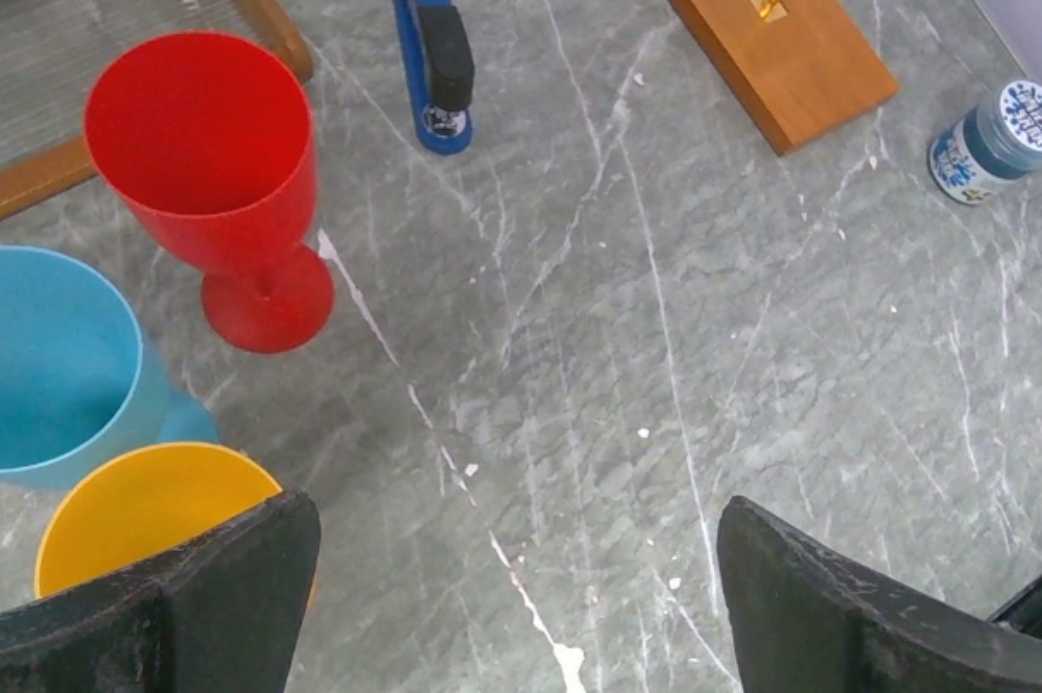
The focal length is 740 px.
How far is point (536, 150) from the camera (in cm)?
50.7
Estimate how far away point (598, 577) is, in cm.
44.4
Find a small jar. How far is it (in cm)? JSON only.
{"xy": [1010, 136], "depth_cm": 51.9}
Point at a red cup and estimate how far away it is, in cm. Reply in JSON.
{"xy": [196, 115], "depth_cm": 32.5}
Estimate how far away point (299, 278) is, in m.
0.435
